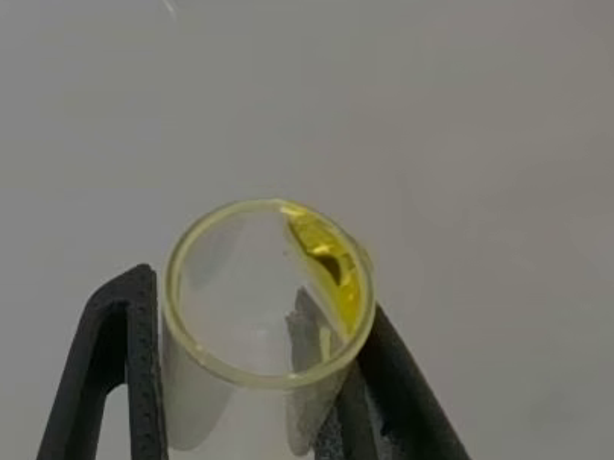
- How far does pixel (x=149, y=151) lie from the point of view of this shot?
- 49.2 cm.
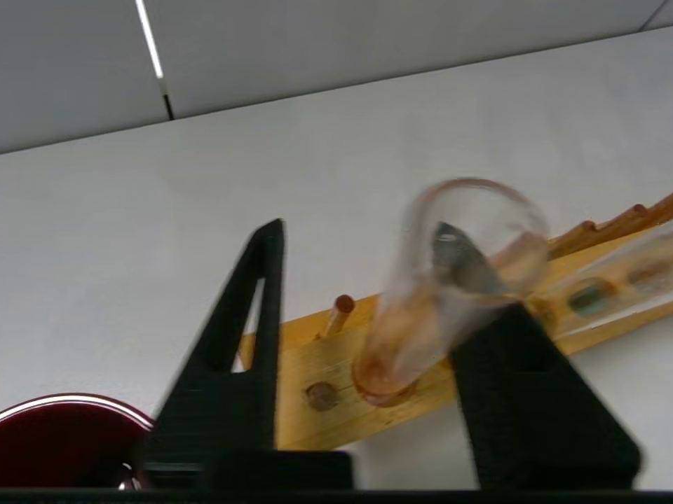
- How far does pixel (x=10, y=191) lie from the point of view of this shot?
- 26.0 cm.
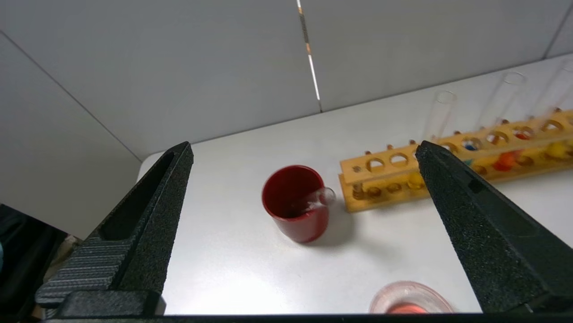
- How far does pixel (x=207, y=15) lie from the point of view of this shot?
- 40.7 cm.
